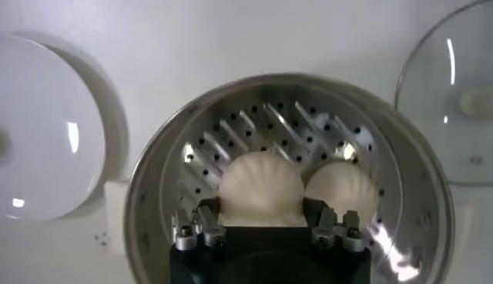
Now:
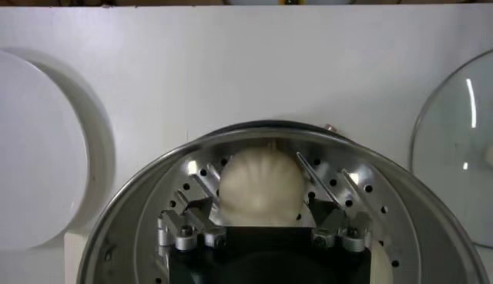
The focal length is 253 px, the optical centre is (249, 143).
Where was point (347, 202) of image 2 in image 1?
[339, 143]
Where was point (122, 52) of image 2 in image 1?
[125, 28]
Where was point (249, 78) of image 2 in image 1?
[246, 46]
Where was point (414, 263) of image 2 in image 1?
[396, 190]
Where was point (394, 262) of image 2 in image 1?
[380, 190]
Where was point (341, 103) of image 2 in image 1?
[332, 64]
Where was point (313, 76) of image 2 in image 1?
[305, 41]
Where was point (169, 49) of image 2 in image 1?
[170, 22]
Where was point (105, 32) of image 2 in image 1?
[107, 9]
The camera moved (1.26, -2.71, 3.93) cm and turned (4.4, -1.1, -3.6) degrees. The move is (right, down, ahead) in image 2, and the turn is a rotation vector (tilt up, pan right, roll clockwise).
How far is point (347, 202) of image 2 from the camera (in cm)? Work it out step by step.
In image 1: (339, 143)
Lens distortion: small
Corrected for the turn = (339, 143) rotated by (-4.4, 1.1, 3.6) degrees = (344, 168)
Parallax in y = 168 - 202 = -34 px
Pixels from centre = 168 - 143 = 25 px
Depth = (focal length · move down - pixels from centre · move ahead) / parallax = (253 · (-2.71) - 25 · 3.93) / (-34) = (-685.63 - 98.25) / (-34) = -783.88 / (-34) = 23.1 cm
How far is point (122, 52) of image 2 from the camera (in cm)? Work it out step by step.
In image 1: (125, 28)
Lens distortion: small
Corrected for the turn = (125, 28) rotated by (-4.4, 1.1, 3.6) degrees = (141, 45)
Parallax in x = 141 - 122 = 19 px
Pixels from centre = 141 - 249 = -108 px
Depth = (focal length · move right - pixels from centre · move ahead) / parallax = (253 · 1.26 - (-108) · 3.93) / 19 = (318.78 - (-424.44)) / 19 = 743.22 / 19 = 39.1 cm
